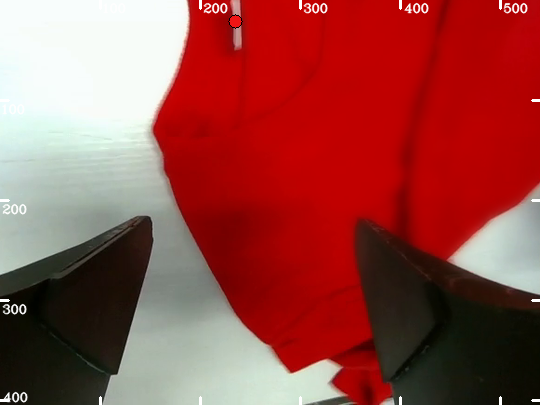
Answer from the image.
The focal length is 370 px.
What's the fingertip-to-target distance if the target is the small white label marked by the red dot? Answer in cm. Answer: 13.8
